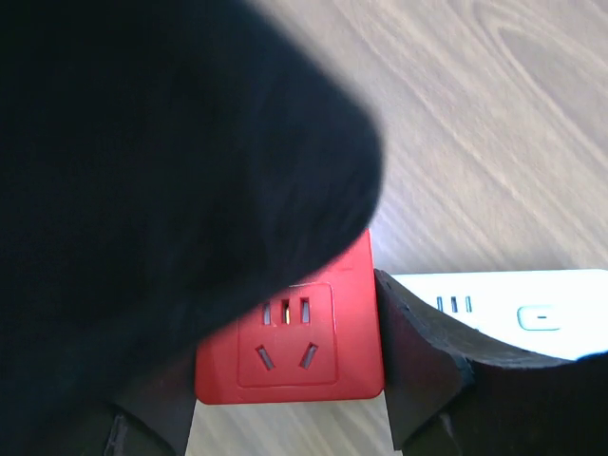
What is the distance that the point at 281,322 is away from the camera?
0.114 meters

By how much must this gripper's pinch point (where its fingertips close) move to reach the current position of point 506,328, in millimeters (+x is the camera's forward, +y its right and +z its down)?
(15, 94, 24)

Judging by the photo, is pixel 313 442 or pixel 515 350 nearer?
pixel 515 350

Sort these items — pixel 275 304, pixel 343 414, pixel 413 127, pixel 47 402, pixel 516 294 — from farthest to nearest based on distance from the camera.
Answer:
pixel 413 127 > pixel 343 414 > pixel 516 294 > pixel 275 304 > pixel 47 402

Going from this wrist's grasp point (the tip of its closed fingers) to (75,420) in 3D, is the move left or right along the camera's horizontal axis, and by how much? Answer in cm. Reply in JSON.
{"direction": "left", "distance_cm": 3.2}

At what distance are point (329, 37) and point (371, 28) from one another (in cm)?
2.7

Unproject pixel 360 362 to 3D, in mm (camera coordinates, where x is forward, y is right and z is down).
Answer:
(108, 16, 38)

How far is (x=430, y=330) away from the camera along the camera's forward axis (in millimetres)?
87

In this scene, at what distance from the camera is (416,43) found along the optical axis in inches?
8.82

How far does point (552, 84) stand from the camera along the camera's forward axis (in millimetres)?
206

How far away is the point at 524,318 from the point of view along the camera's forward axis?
0.535ft

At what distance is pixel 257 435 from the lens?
19.9cm

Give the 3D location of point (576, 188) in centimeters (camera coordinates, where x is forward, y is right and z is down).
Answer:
(19.5, 14.2, -2.2)

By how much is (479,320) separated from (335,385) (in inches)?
3.52

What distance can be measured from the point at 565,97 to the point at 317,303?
191 mm

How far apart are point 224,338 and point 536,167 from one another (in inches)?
7.26

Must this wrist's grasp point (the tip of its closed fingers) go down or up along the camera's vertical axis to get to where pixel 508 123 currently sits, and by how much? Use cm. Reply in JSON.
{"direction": "up", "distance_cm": 7.9}

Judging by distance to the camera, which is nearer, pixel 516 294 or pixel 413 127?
pixel 516 294

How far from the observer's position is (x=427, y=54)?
22.2cm

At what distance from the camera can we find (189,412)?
0.115 meters

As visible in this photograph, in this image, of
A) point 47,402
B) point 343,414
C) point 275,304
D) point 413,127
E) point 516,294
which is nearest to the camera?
point 47,402

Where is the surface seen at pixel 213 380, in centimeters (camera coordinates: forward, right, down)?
(10.9, -2.7, 4.4)

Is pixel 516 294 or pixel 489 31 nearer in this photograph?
pixel 516 294

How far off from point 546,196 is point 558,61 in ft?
0.258

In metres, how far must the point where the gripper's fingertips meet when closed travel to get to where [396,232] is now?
0.083

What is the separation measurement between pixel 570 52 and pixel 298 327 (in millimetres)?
219

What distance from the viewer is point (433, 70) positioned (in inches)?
8.64
